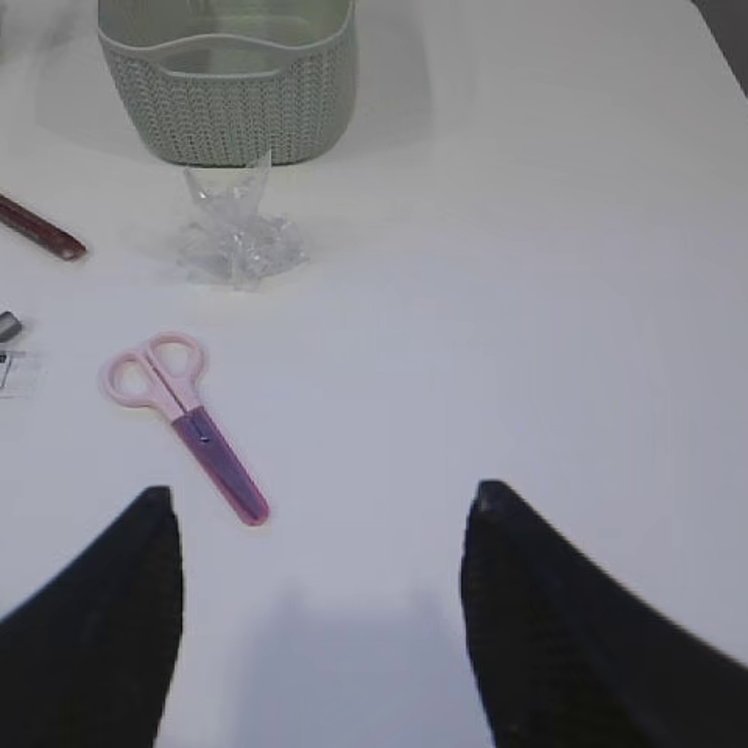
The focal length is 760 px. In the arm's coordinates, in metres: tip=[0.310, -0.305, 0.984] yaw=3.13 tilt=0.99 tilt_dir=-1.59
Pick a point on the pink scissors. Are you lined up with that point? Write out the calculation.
Pink scissors: pixel (186, 419)
Where the gripper would land if lowered vertically: (301, 703)
Offset right in the image ≈ -0.059 m
Offset up in the image ≈ 0.131 m
Image right, in the arm's axes = (cos(yaw), sin(yaw)) = (cos(3.13), sin(3.13)) = (-1.000, 0.012)
Image up, in the arm's axes = (-sin(yaw), cos(yaw)) = (-0.012, -1.000)
Move = offset right × image right + offset up × image up = -0.059 × (-1.000, 0.012) + 0.131 × (-0.012, -1.000) = (0.057, -0.132) m
Goal = tip + move = (0.310, -0.305) + (0.057, -0.132) = (0.367, -0.437) m
Distance to move = √(0.057² + (-0.132)²) = 0.144 m
Lined up (within 0.02 m)? 0.144 ≥ 0.02, so no
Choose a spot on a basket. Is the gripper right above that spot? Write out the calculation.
Basket: pixel (228, 72)
Where the gripper would land if lowered vertically: (301, 703)
Offset right in the image ≈ -0.043 m
Offset up in the image ≈ 0.323 m
Image right, in the arm's axes = (cos(yaw), sin(yaw)) = (cos(3.13), sin(3.13)) = (-1.000, 0.012)
Image up, in the arm's axes = (-sin(yaw), cos(yaw)) = (-0.012, -1.000)
Move = offset right × image right + offset up × image up = -0.043 × (-1.000, 0.012) + 0.323 × (-0.012, -1.000) = (0.039, -0.324) m
Goal = tip + move = (0.310, -0.305) + (0.039, -0.324) = (0.349, -0.629) m
Distance to move = √(0.039² + (-0.324)²) = 0.326 m
Lined up (within 0.02 m)? 0.326 ≥ 0.02, so no
